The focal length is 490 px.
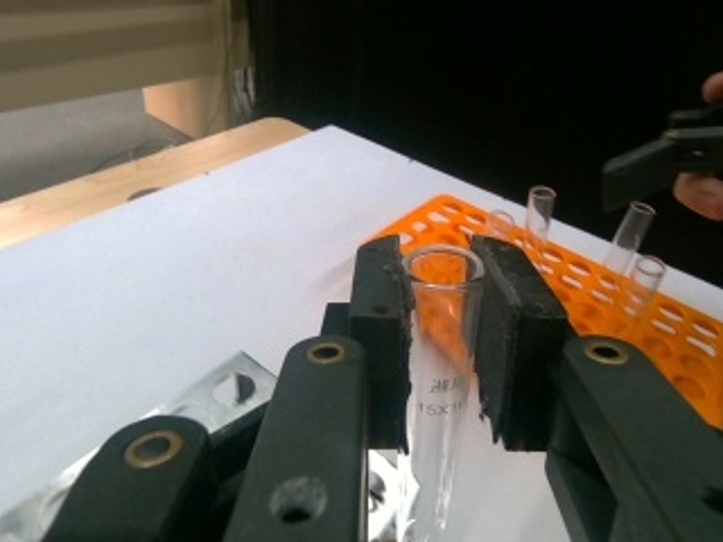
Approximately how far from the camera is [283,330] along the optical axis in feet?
1.138

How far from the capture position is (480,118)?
1158 millimetres

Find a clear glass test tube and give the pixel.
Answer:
[439, 373]

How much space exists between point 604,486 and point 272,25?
4.809 ft

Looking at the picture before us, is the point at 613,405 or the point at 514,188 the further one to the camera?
the point at 514,188

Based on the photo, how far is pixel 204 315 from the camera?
352 millimetres

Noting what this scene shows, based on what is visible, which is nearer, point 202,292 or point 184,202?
point 202,292

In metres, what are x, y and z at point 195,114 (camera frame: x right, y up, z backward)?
(-0.647, 0.615, -1.949)

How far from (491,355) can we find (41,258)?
39.8cm

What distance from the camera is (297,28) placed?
53.32 inches

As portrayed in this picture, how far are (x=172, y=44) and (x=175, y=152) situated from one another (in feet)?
4.163

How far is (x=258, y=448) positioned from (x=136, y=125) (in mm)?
2340

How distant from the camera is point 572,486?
0.229ft

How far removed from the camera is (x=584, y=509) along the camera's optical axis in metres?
0.066

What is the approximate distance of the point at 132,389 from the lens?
0.976 feet

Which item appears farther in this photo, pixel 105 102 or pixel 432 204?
pixel 105 102

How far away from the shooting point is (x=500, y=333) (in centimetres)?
8.2

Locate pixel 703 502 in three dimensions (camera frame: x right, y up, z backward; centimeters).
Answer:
(3.4, -2.3, -4.6)
